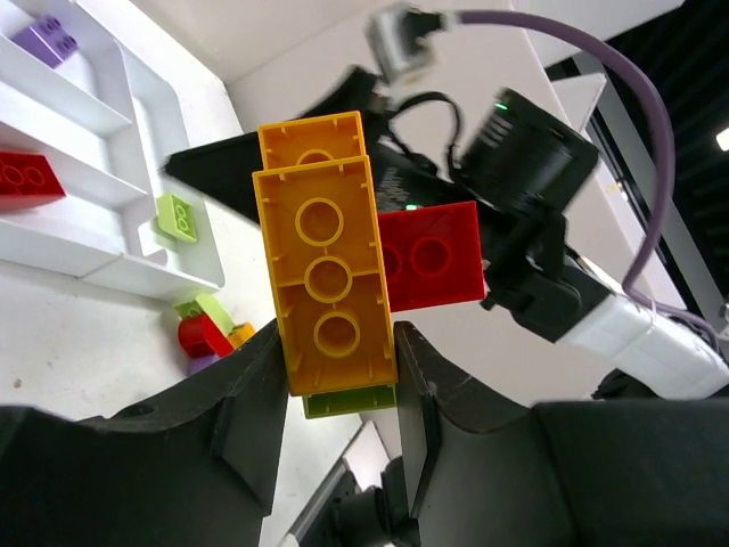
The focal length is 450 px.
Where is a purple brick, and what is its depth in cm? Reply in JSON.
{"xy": [43, 39], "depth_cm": 36.4}
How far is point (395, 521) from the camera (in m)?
0.485
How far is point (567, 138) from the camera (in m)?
0.254
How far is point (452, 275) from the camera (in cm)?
15.6
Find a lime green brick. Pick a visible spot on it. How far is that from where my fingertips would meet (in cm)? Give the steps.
Where the fingertips would meet: at (349, 328), depth ~ 14.9 cm
Lime green brick: at (175, 221), depth ~ 44.4 cm
Forward = object depth - fingertip depth = 44.4 - 14.9 = 29.5 cm
Right of the fingertips ~ -18.5 cm
Down from the fingertips ~ -7.4 cm
Distance = sqrt(forward**2 + right**2 + down**2) = sqrt(29.5**2 + (-18.5)**2 + (-7.4)**2) = 35.6 cm
